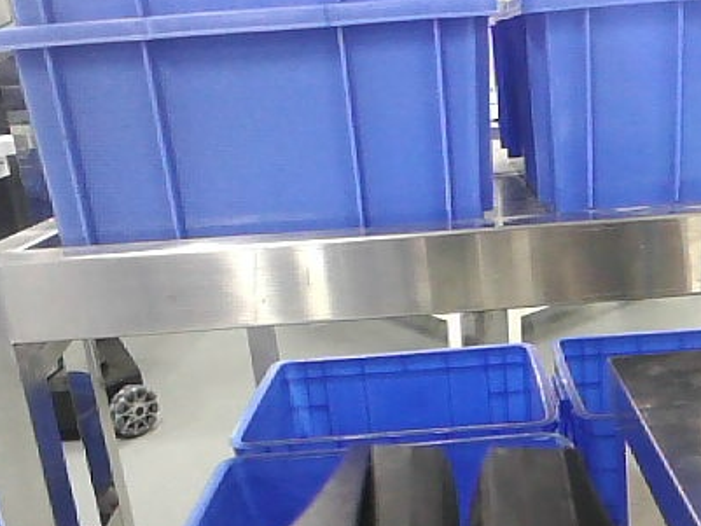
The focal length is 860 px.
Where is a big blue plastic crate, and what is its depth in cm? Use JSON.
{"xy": [322, 116], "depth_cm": 62.4}
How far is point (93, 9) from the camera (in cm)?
59.6
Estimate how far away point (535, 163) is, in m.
0.69
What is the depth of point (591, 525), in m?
0.10
